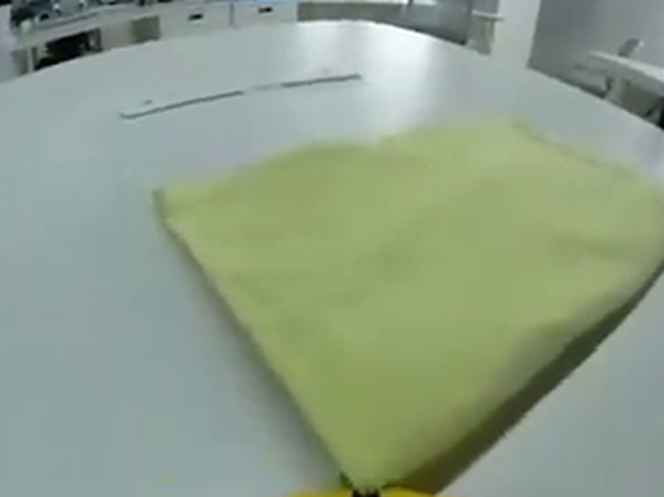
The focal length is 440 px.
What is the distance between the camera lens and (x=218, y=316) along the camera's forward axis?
18.1cm

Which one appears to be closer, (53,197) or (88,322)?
(88,322)

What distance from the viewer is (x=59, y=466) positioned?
11.7 cm

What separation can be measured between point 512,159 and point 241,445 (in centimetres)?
29.4

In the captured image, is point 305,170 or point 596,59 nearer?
point 305,170

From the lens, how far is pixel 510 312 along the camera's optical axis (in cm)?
17.5

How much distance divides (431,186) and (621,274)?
12.9 centimetres

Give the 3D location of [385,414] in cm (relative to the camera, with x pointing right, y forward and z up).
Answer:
(1.7, 13.4, -5.3)

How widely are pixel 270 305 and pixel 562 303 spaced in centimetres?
13.1

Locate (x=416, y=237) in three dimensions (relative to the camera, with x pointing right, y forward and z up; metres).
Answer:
(0.043, 0.222, 0.006)

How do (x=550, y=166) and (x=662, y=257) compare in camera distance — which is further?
(x=550, y=166)

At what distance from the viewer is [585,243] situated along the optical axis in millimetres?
224

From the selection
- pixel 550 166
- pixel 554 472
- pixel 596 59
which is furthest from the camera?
pixel 596 59

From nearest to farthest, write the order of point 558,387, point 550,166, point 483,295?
point 558,387 → point 483,295 → point 550,166

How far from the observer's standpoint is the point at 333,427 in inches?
5.20

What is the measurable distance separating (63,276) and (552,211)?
29.0 centimetres

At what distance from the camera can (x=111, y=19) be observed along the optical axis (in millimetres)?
1972

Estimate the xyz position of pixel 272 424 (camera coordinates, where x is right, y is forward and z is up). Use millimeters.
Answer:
(-21, 138, -59)

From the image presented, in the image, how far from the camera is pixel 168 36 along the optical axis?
2.037 meters

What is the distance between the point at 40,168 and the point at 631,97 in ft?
8.258

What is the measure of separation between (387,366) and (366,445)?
1.33 inches

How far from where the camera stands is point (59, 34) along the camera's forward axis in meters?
1.819

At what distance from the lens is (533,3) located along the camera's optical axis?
368.5 centimetres
